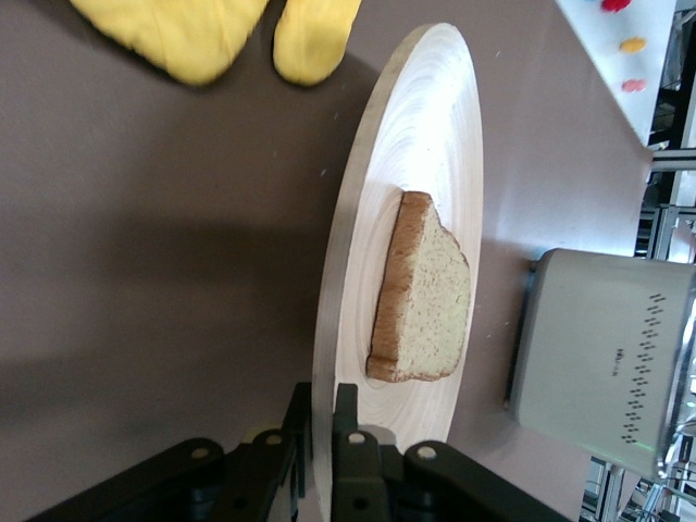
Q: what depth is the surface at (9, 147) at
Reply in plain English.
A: About 15.4 centimetres from the camera.
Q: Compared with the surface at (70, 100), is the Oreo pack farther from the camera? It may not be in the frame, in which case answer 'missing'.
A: missing
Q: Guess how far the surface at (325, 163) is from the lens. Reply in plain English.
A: Looks like 26.8 centimetres.
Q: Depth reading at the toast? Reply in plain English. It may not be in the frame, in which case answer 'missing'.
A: Depth: 27.5 centimetres.
